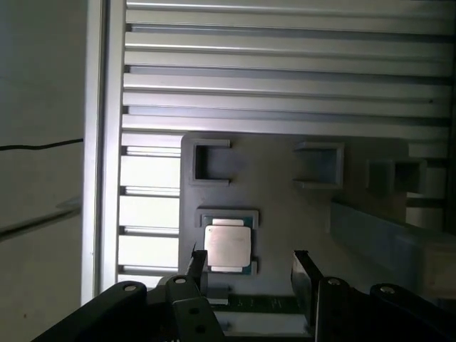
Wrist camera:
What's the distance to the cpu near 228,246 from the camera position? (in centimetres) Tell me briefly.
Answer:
From the viewpoint of this photo, the cpu near 228,246 is 25.5 centimetres away.
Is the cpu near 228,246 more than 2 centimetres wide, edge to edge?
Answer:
yes
